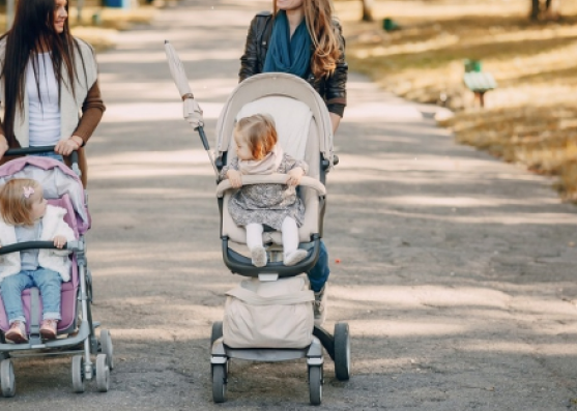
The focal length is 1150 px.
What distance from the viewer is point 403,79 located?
2102 centimetres

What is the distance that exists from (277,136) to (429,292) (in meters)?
2.59

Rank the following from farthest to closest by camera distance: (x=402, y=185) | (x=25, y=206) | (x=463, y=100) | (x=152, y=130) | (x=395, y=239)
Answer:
(x=463, y=100), (x=152, y=130), (x=402, y=185), (x=395, y=239), (x=25, y=206)

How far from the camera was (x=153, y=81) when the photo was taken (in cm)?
2056

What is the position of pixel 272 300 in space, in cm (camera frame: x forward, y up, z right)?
(547, -45, -7)

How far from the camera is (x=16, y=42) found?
6.10 meters

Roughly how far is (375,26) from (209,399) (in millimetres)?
30660

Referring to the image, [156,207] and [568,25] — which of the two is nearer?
[156,207]

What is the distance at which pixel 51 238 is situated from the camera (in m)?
5.72

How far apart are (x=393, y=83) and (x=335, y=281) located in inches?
508

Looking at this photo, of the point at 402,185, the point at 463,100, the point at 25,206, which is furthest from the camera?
the point at 463,100

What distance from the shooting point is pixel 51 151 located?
6.15 metres

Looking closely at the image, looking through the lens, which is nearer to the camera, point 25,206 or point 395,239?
point 25,206

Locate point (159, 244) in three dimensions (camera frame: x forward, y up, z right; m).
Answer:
(9.01, -0.31, -1.02)

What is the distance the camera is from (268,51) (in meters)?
6.08

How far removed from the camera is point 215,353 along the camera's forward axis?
551cm

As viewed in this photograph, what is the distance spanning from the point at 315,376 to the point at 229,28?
2923 centimetres

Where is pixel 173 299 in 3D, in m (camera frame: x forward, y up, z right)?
(7.48, -0.61, -0.75)

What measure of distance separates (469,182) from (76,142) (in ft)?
21.2

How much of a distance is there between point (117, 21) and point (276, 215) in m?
31.1

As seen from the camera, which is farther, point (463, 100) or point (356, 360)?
point (463, 100)

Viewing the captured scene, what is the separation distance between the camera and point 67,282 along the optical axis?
5.76 meters

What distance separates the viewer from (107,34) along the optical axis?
30.5m
